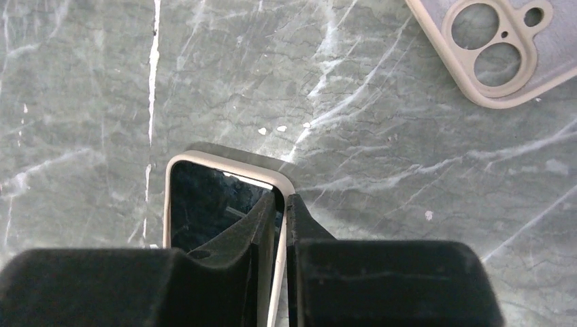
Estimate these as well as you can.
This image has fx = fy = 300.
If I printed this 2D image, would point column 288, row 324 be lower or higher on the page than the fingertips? Lower.
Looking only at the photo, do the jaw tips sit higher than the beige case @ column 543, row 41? No.
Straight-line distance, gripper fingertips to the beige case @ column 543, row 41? 12.4 cm.
